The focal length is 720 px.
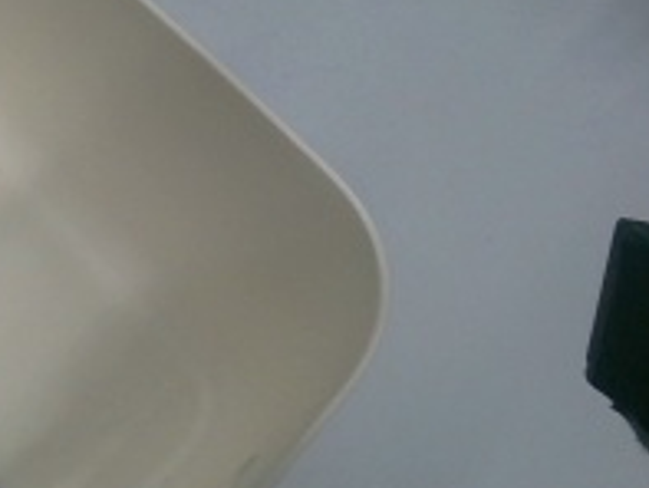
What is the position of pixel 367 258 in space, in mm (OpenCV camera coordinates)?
(9, 3, 166)

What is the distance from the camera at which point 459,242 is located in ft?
1.145

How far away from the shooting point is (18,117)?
0.292 meters

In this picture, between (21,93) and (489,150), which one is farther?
(489,150)

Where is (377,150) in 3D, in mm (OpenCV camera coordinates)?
(24, -47, 361)

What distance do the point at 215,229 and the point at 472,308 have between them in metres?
0.148

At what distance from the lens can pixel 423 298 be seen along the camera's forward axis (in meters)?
0.331

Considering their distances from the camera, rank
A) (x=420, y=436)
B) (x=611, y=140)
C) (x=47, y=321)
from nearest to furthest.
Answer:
(x=47, y=321)
(x=420, y=436)
(x=611, y=140)

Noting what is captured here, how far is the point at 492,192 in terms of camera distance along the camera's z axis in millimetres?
366

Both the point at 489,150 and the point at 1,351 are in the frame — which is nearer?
the point at 1,351

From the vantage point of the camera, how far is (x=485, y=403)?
0.317m

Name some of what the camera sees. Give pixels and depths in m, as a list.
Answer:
- bench [548, 47]: 0.421 m
- bin [172, 209]: 0.243 m

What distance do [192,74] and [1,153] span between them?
6.48 inches

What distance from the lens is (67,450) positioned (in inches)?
10.23

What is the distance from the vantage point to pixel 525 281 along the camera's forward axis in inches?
13.73

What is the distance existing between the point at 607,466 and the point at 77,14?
27.0 cm

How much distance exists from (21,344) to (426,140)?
8.57 inches

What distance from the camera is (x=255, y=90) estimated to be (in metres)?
0.358
